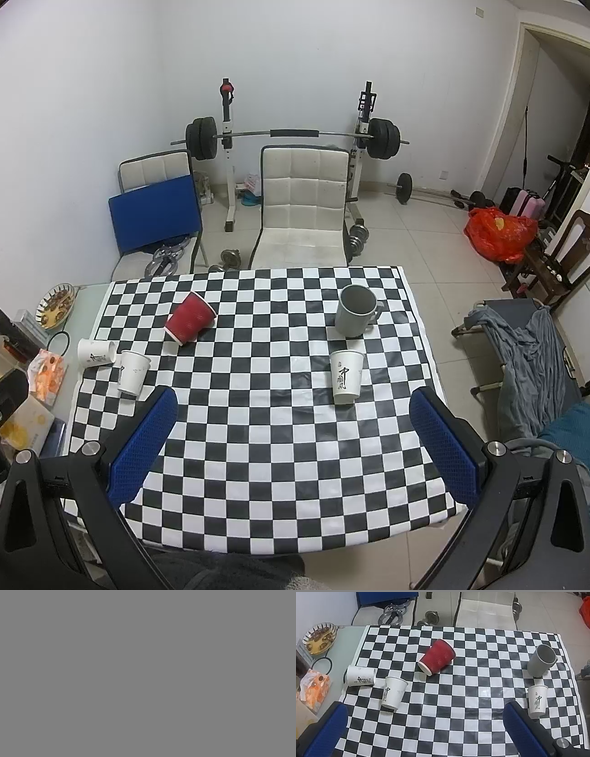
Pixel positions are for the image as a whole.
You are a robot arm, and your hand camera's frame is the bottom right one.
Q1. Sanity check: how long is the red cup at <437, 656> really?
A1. 124 mm

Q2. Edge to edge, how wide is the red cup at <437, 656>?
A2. 83 mm

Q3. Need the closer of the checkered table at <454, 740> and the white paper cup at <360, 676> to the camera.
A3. the checkered table

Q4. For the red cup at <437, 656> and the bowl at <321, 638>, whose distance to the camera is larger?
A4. the bowl

